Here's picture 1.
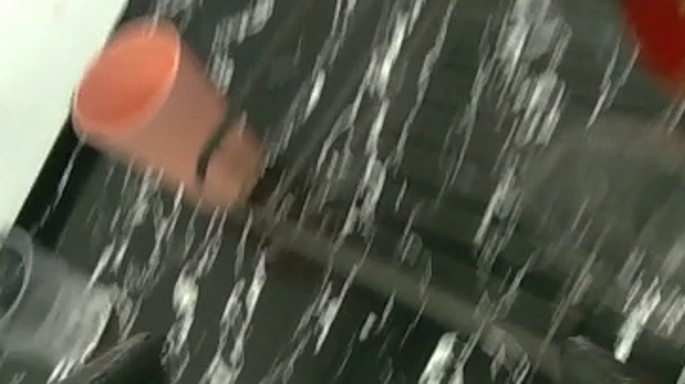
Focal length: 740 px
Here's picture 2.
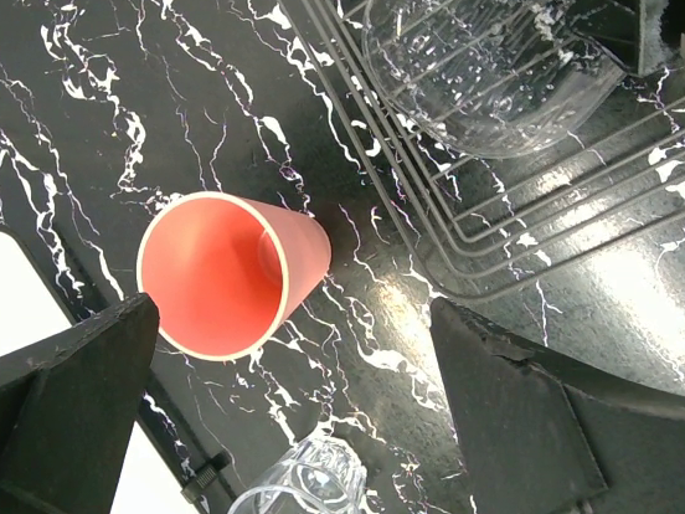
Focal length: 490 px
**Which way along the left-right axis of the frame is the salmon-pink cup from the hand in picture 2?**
Left

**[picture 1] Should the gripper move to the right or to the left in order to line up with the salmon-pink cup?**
Left

